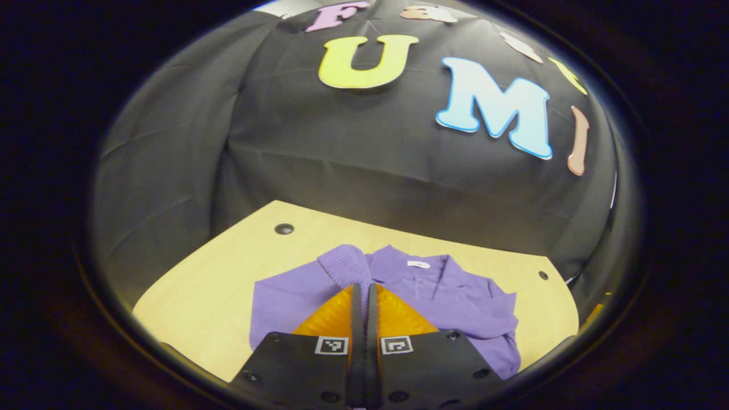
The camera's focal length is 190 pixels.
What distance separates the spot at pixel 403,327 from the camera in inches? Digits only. 3.1
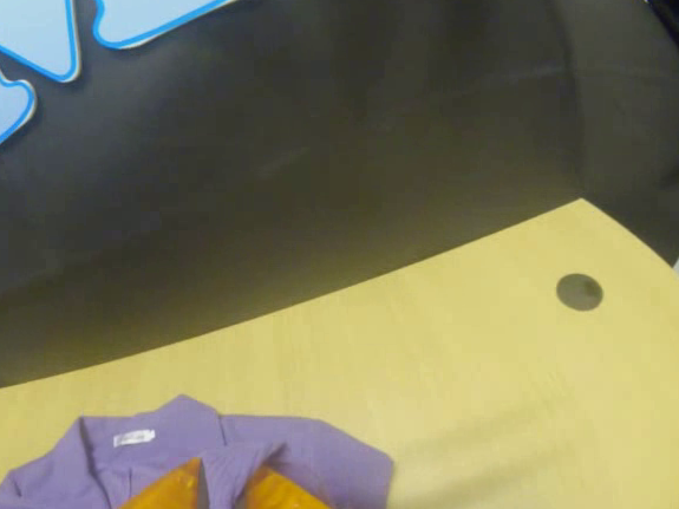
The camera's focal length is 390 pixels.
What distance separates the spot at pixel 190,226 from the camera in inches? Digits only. 13.8
